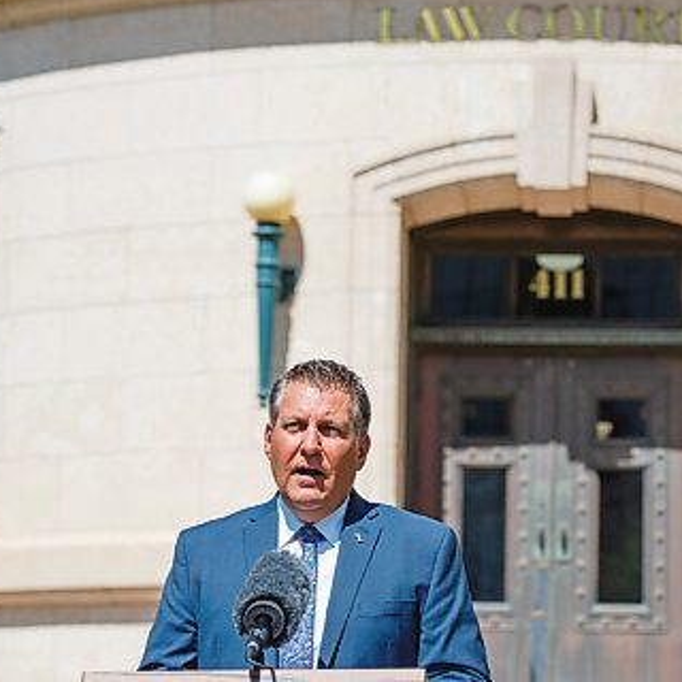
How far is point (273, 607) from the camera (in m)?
5.176
